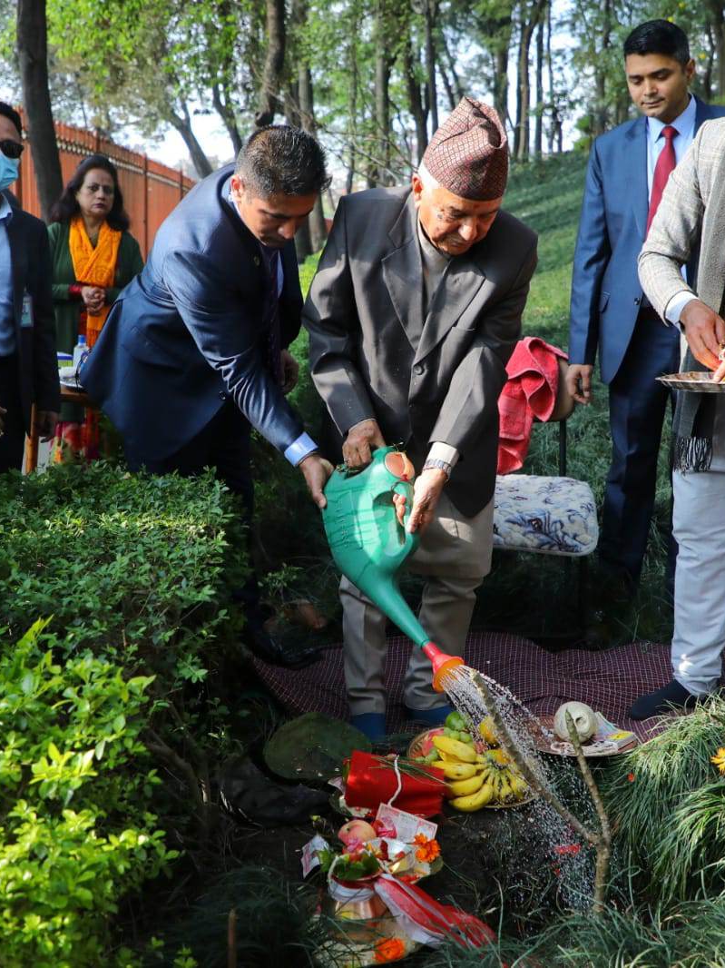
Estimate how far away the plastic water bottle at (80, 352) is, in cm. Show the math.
Edge pixels: (86, 341), (73, 376)
True size ≈ 19.8 cm
Size in pixels = √((86 − 73)² + (376 − 341)²) = 37 px
Focal length ≈ 1130 px
Depth = focal length × true size ÷ size in pixels = 1130 × 19.8 ÷ 37 = 604.7 cm
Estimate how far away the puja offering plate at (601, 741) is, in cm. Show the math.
Edge pixels: (538, 735), (639, 743)
True size ≈ 30.7 cm
Size in pixels = √((639 − 538)² + (743 − 735)²) = 101 px
Depth = focal length × true size ÷ size in pixels = 1130 × 30.7 ÷ 101 = 343.5 cm
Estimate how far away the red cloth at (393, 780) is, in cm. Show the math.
Edge pixels: (342, 780), (445, 795)
True size ≈ 29.0 cm
Size in pixels = √((445 − 342)² + (795 − 780)²) = 104 px
Depth = focal length × true size ÷ size in pixels = 1130 × 29.0 ÷ 104 = 315.1 cm
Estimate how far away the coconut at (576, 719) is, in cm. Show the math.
Edge pixels: (553, 722), (598, 722)
True size ≈ 13.9 cm
Size in pixels = 598 − 553 = 45 px
Depth = focal length × true size ÷ size in pixels = 1130 × 13.9 ÷ 45 = 349.0 cm
